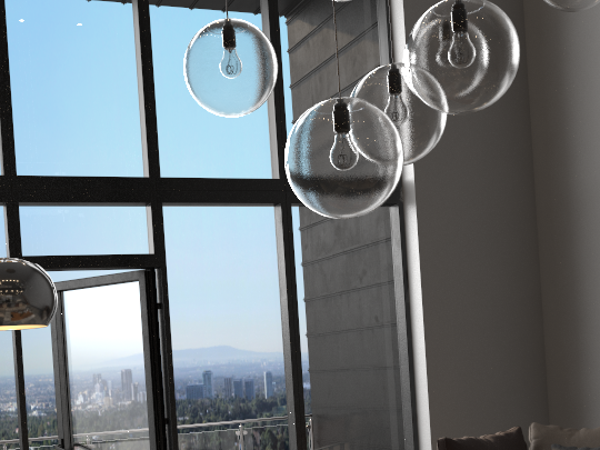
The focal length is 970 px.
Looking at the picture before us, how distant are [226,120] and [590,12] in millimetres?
2395

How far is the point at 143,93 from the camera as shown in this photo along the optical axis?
6068 millimetres

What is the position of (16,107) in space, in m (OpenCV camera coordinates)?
(-1.67, -0.68, 5.85)

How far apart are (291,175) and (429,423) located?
15.3 ft

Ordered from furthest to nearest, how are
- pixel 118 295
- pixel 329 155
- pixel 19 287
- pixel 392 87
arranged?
pixel 118 295, pixel 19 287, pixel 392 87, pixel 329 155

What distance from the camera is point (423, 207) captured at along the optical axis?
655 cm

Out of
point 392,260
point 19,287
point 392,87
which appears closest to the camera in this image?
point 392,87

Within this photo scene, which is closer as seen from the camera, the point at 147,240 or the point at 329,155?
the point at 329,155

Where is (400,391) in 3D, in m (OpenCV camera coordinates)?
(0.69, 1.13, 6.57)

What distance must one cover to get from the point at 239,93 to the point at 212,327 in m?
3.78

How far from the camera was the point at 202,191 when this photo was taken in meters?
6.12

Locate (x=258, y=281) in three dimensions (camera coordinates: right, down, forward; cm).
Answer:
(-27, 37, 628)

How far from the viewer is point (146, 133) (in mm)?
6033

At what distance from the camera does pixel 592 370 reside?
20.7ft

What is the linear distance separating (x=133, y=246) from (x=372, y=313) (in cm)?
169

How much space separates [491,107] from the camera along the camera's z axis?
22.6ft

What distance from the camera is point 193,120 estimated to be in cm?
628

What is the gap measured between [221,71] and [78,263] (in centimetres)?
352

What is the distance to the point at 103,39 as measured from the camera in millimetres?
6135

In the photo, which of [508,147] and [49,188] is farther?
[508,147]

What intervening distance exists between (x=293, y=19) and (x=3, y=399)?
309 cm

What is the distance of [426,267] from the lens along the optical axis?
6.48m

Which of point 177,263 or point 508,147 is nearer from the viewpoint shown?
point 177,263
